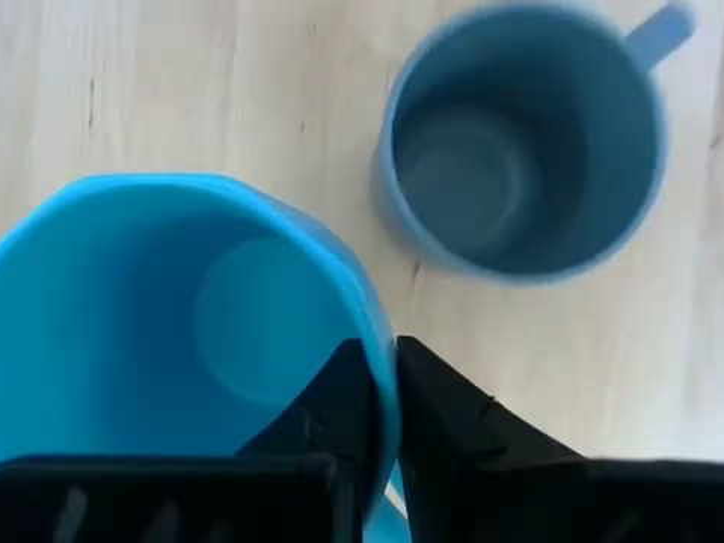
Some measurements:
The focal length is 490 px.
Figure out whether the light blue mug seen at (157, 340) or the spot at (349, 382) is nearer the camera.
the spot at (349, 382)
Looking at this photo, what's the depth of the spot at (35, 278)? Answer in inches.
3.9in
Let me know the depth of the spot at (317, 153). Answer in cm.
23.4cm
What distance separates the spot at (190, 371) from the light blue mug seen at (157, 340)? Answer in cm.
1.5cm
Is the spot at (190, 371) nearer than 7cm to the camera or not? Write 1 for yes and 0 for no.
0
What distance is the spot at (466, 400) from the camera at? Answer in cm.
7.4cm
